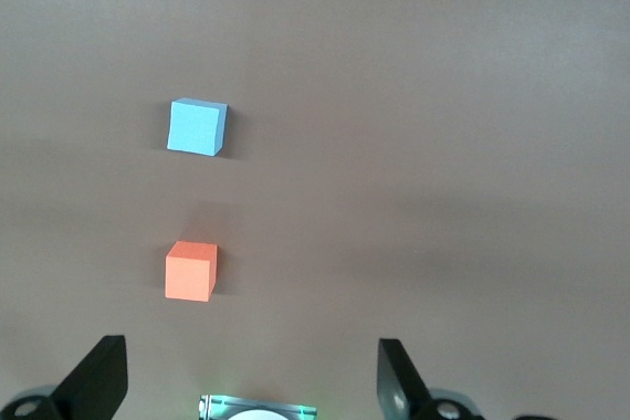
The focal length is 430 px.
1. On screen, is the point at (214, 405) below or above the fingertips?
below
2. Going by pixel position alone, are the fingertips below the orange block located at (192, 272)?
yes
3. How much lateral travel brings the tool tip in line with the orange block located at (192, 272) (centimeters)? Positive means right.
-11.1
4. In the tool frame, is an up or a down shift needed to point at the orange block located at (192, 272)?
down
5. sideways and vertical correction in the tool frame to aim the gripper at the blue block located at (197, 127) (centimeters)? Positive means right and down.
[-9.3, -9.6]
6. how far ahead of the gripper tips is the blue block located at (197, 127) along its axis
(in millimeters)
374
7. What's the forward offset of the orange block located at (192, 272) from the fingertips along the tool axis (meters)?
0.412
